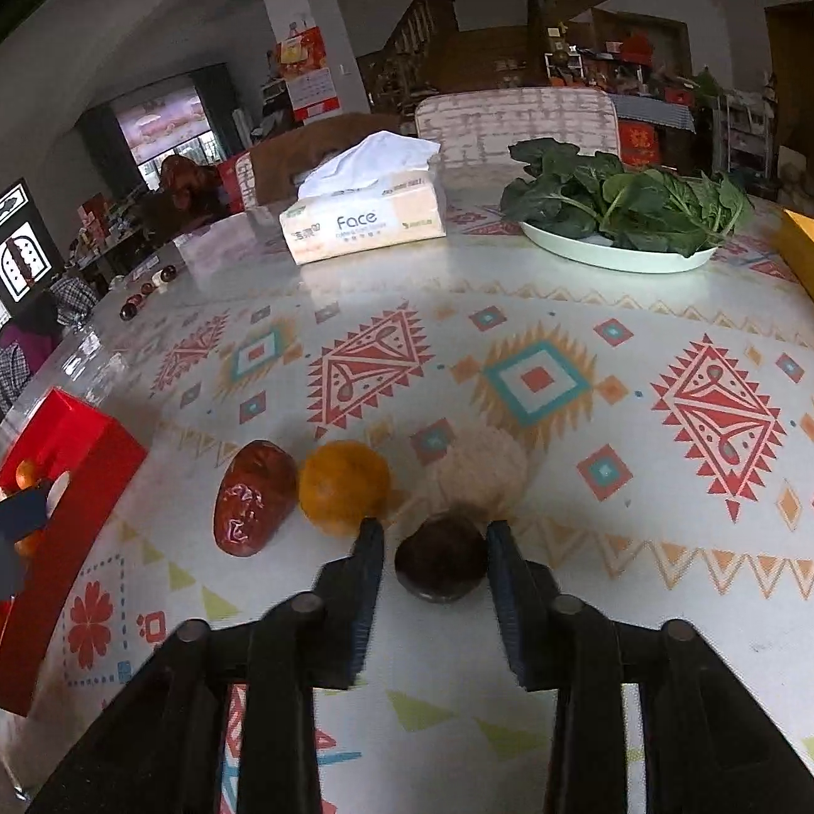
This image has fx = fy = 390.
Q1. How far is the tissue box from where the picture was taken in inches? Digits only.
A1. 10.7

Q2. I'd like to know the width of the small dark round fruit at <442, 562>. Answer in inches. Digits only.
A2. 1.1

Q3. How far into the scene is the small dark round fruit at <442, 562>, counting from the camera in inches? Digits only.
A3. 4.2

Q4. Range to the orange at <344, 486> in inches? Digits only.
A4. 4.9

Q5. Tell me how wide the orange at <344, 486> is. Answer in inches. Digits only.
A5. 1.3

